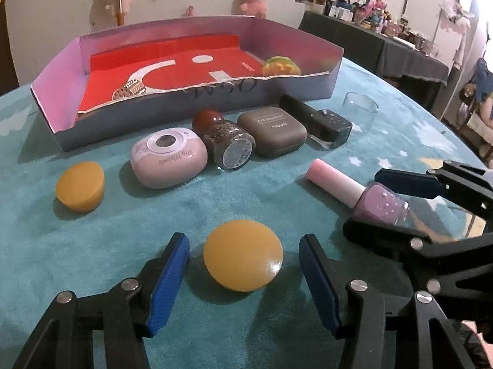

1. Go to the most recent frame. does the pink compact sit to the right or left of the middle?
left
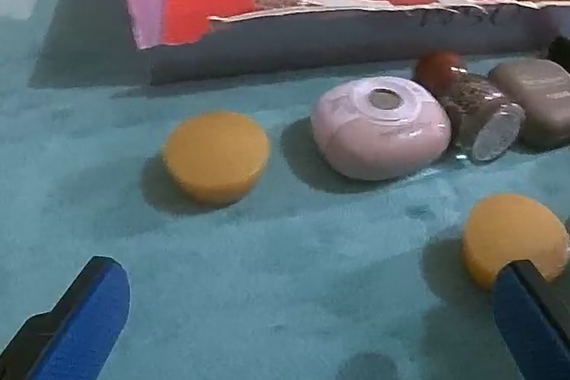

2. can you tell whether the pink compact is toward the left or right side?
right
